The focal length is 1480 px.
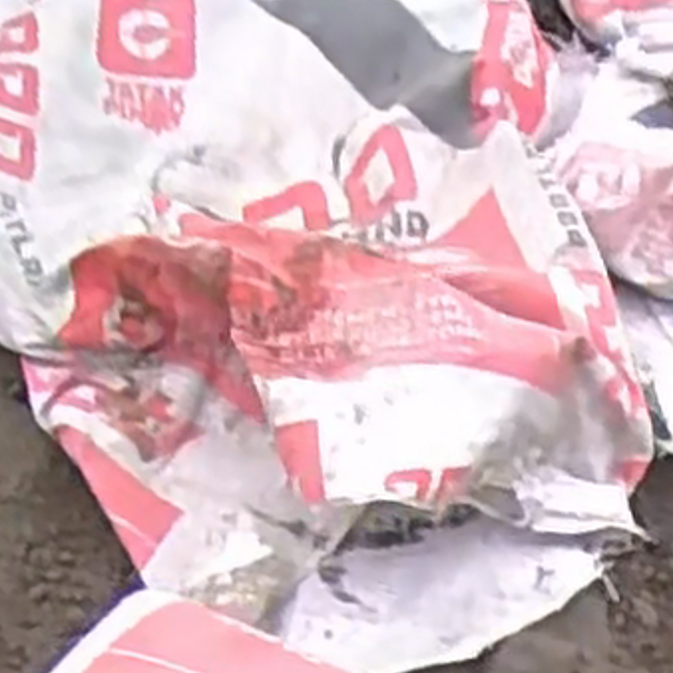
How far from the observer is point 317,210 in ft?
3.256

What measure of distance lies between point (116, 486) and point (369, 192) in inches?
10.57

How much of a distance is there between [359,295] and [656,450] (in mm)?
213

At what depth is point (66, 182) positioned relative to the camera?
98.5 centimetres

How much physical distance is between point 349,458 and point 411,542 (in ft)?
0.364

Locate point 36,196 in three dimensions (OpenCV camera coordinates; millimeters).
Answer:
(-192, -89, 970)

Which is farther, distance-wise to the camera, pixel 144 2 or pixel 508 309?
pixel 144 2

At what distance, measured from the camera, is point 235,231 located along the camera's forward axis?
2.855ft

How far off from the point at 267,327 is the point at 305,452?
86mm

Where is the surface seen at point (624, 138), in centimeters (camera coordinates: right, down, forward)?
(19.5, -13.4, 100.1)

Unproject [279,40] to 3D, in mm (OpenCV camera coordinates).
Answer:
(-39, -205, 1051)

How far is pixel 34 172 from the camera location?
0.981 metres

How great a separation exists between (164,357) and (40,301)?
0.081 meters

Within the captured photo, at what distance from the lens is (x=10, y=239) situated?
93.7 centimetres

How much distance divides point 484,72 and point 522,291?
0.194m

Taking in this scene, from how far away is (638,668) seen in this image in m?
0.811

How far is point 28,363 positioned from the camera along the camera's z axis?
2.957 feet

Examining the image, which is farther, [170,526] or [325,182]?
[325,182]

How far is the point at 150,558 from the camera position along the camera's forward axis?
2.759ft

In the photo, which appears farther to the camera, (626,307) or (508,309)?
(626,307)

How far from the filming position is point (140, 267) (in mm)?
880
